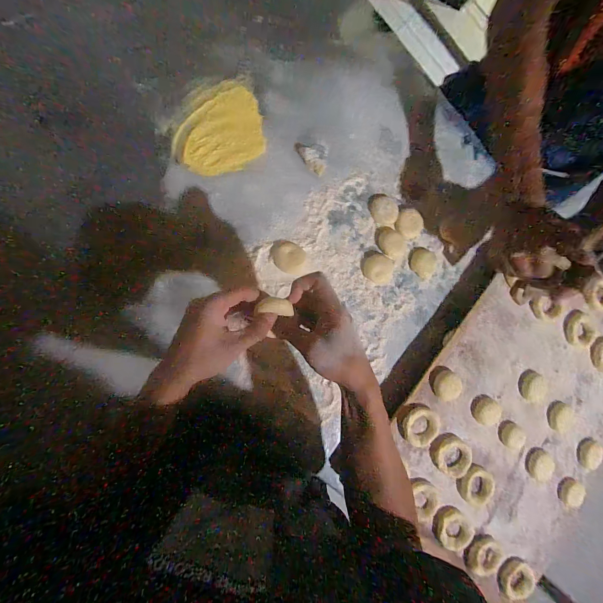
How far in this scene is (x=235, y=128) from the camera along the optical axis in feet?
1.567

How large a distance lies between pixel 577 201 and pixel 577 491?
20.99 inches

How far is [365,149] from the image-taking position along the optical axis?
0.539m

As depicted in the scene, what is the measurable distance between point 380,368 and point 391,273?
16.4 centimetres

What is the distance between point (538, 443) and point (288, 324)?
557mm

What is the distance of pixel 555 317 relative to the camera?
577mm

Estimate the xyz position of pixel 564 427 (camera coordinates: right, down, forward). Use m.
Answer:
(0.506, 0.242, 0.600)

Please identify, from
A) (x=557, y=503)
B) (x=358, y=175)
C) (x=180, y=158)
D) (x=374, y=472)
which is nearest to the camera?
(x=374, y=472)

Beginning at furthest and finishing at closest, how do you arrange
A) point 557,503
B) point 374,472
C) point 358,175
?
1. point 557,503
2. point 358,175
3. point 374,472

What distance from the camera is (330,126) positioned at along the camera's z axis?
0.524 metres

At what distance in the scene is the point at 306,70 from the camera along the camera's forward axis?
503mm

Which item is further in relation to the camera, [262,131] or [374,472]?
[262,131]

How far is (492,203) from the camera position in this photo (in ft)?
1.775

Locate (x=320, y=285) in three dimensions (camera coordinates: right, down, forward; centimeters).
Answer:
(2.0, -1.8, 34.1)

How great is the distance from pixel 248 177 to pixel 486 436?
599 mm

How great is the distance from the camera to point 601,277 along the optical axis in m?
0.599

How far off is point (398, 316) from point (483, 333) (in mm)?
156

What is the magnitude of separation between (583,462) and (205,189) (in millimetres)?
857

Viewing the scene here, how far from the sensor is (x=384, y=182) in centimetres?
54.1

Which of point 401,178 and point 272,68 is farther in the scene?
point 401,178

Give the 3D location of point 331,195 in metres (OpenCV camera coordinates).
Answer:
(0.050, -0.176, 0.519)

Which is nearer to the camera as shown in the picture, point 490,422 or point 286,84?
point 286,84

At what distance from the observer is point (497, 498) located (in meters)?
0.551
